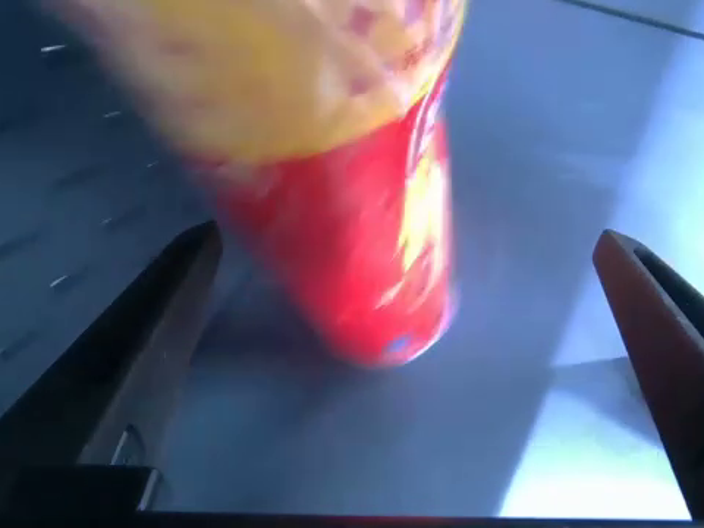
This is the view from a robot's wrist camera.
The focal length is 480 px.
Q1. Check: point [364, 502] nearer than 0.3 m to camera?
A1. yep

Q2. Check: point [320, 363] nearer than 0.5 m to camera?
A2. yep

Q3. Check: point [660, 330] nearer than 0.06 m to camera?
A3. nope

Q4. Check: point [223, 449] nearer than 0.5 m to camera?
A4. yep

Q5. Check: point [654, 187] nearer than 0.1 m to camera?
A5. nope

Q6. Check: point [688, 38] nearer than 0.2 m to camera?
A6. nope

